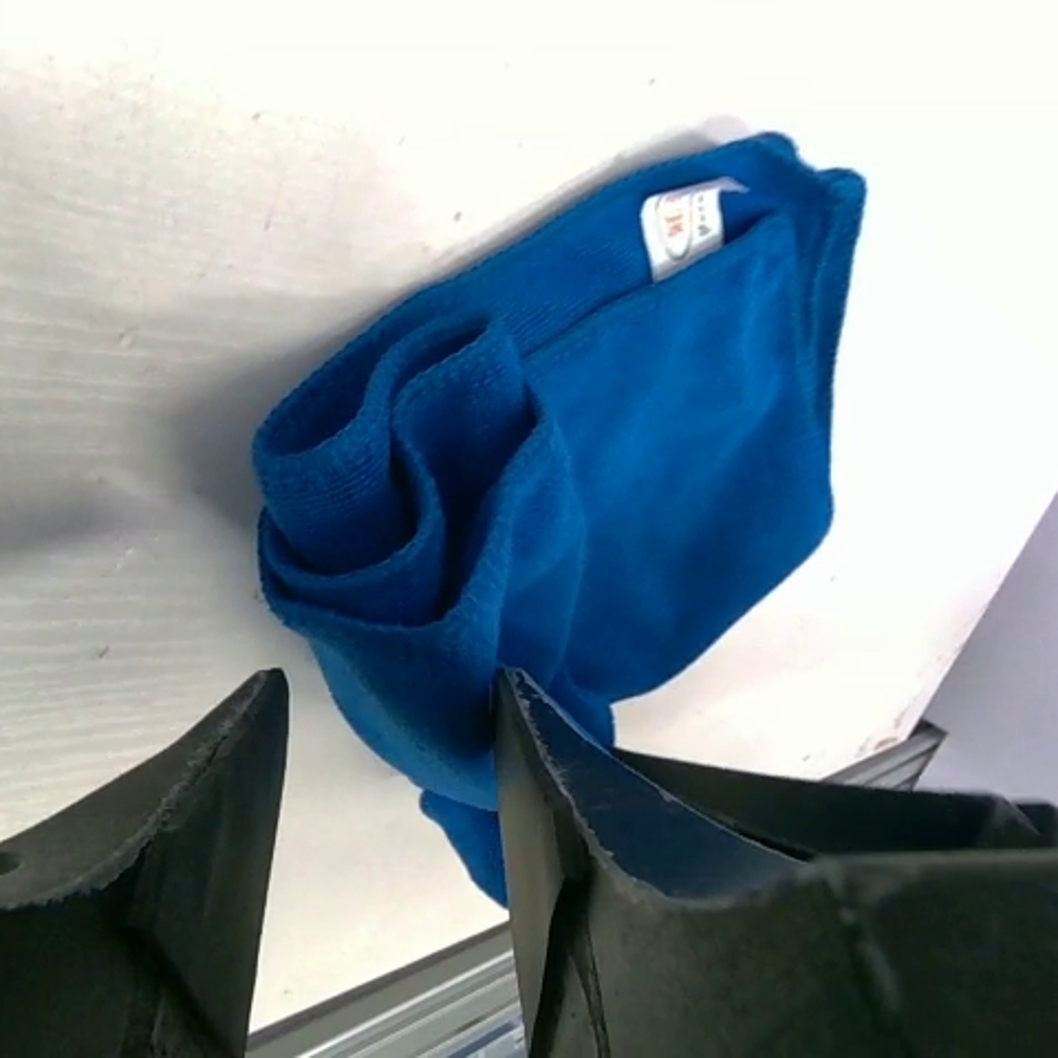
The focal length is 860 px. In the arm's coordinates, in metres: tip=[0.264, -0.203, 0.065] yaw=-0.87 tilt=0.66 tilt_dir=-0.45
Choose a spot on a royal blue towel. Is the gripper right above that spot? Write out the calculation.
Royal blue towel: pixel (554, 468)
Where the gripper would land: (343, 627)
Offset right in the image ≈ 0.060 m
Offset up in the image ≈ 0.011 m
Image right, in the arm's axes = (cos(yaw), sin(yaw)) = (cos(-0.87), sin(-0.87)) = (0.645, -0.764)
Image up, in the arm's axes = (-sin(yaw), cos(yaw)) = (0.764, 0.645)
Move = offset right × image right + offset up × image up = 0.060 × (0.645, -0.764) + 0.011 × (0.764, 0.645) = (0.047, -0.039) m
Goal = tip + move = (0.264, -0.203) + (0.047, -0.039) = (0.311, -0.242) m
Distance to move = √(0.047² + (-0.039)²) = 0.061 m
Lined up (within 0.02 m)? 0.061 ≥ 0.02, so no
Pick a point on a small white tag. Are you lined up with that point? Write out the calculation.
Small white tag: pixel (682, 221)
Where the gripper would land: (343, 627)
Offset right in the image ≈ 0.119 m
Offset up in the image ≈ 0.051 m
Image right, in the arm's axes = (cos(yaw), sin(yaw)) = (cos(-0.87), sin(-0.87)) = (0.645, -0.764)
Image up, in the arm's axes = (-sin(yaw), cos(yaw)) = (0.764, 0.645)
Move = offset right × image right + offset up × image up = 0.119 × (0.645, -0.764) + 0.051 × (0.764, 0.645) = (0.116, -0.058) m
Goal = tip + move = (0.264, -0.203) + (0.116, -0.058) = (0.380, -0.261) m
Distance to move = √(0.116² + (-0.058)²) = 0.130 m
Lined up (within 0.02 m)? 0.130 ≥ 0.02, so no
